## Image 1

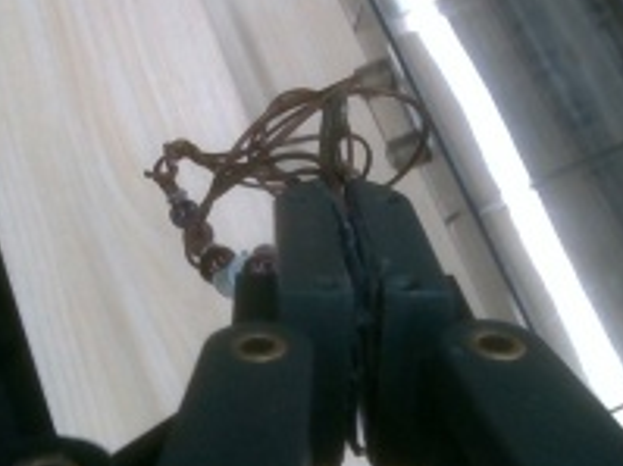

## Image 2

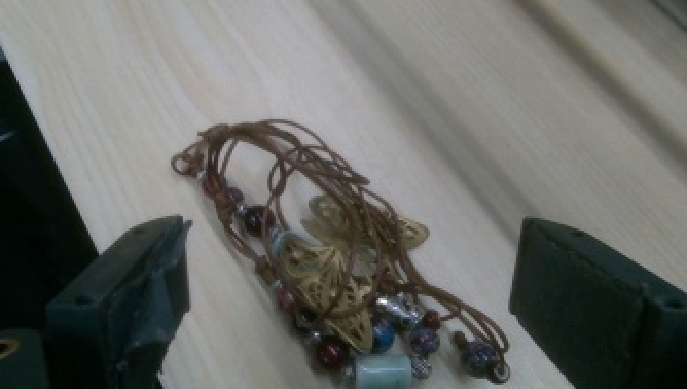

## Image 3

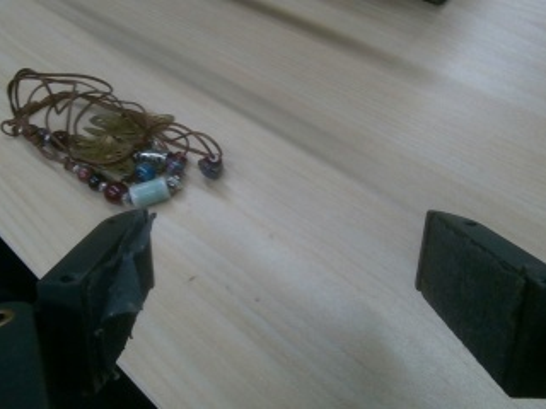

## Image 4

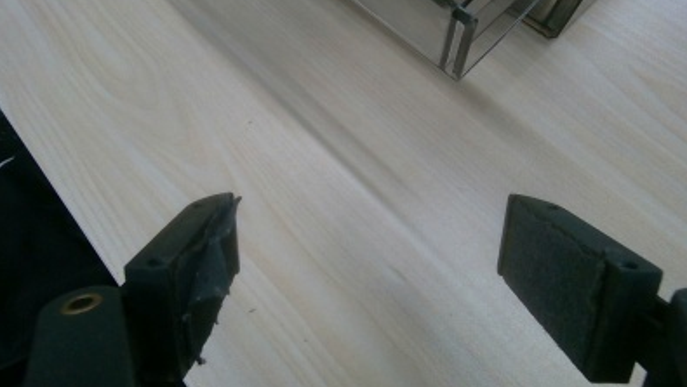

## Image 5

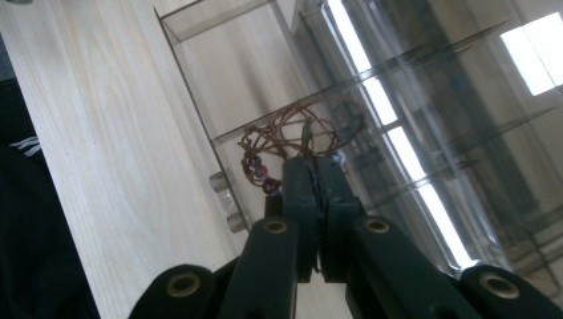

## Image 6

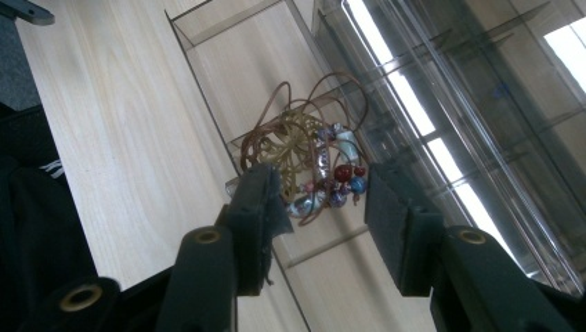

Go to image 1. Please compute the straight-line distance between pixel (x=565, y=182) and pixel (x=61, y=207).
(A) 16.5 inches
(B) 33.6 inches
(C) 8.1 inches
C
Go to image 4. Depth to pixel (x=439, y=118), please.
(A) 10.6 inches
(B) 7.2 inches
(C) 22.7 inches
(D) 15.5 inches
B
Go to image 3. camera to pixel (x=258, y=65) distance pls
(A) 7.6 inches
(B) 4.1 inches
A
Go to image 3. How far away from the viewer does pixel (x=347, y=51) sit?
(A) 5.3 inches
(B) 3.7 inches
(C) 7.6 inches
C
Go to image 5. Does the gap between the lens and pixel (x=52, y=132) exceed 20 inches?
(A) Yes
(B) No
B
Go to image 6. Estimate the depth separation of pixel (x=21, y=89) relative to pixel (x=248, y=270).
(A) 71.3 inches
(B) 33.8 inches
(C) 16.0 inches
B
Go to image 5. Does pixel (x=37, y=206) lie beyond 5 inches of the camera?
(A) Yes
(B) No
A
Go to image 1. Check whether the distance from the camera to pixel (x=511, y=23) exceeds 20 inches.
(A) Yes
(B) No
B
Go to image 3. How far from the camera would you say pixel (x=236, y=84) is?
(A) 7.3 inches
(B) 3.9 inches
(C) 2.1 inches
A
